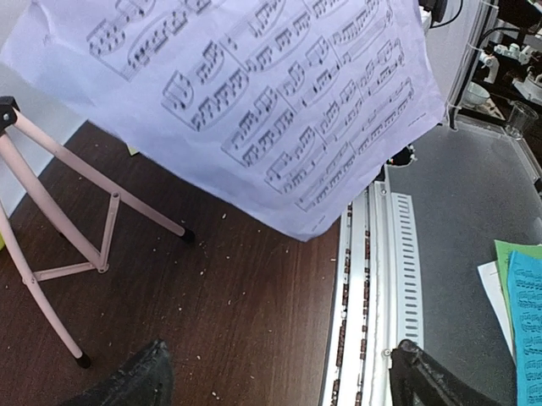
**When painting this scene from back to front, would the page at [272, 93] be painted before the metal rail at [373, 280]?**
No.

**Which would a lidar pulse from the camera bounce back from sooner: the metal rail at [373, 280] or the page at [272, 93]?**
The page.

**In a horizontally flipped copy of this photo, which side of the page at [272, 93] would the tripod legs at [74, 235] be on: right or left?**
Right.

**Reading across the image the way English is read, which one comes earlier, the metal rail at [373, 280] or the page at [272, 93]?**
The page.

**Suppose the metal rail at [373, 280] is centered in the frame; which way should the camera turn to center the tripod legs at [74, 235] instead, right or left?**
Left.

